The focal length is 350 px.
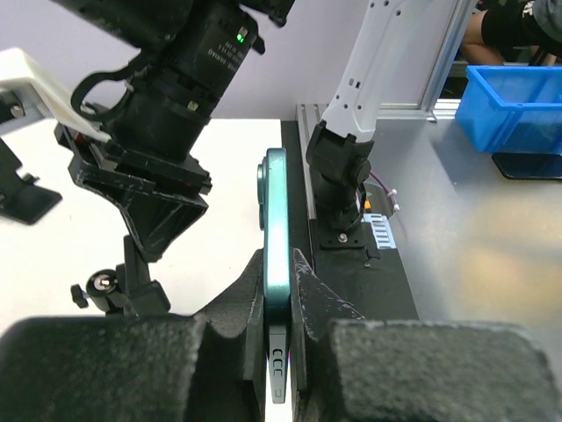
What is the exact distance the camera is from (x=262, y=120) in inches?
29.65

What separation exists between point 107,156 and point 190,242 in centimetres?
32.7

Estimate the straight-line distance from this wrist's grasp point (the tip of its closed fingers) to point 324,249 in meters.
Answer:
0.380

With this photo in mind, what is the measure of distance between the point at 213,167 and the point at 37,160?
0.331 m

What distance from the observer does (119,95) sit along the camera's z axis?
75.6 cm

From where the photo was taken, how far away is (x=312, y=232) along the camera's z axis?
0.544 meters

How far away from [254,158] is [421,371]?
0.650m

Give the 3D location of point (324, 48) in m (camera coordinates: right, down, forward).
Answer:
(0.085, -0.343, 0.701)

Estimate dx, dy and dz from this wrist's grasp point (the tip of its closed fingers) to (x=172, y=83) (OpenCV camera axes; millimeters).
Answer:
(-71, -104, 76)

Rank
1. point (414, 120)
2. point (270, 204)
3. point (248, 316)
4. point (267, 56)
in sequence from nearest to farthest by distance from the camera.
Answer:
point (248, 316)
point (270, 204)
point (267, 56)
point (414, 120)

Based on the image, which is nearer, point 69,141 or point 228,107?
point 69,141

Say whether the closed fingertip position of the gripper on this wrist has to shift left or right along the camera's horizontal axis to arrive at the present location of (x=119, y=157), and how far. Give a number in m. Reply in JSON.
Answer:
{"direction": "left", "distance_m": 0.100}

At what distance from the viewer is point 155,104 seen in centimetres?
22.9

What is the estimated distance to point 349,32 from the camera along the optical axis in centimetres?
67.8

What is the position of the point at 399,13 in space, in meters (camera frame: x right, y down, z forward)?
(0.130, -0.226, 0.381)

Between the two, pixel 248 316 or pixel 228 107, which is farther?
pixel 228 107

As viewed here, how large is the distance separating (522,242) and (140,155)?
583mm

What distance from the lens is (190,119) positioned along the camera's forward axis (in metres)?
0.239

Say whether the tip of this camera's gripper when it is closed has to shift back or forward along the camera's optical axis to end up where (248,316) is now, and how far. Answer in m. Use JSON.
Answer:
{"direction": "back", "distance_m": 0.072}

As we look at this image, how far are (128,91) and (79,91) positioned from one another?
0.034 m

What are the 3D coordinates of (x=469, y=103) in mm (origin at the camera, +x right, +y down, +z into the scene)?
(390, -237, 714)

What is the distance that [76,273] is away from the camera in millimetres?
482

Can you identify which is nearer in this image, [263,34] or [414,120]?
[263,34]

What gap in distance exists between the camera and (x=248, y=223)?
556 millimetres

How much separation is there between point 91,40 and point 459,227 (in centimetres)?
76.7

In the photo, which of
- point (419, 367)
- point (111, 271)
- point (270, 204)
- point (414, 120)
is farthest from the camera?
point (414, 120)

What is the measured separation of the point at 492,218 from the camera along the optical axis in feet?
1.904
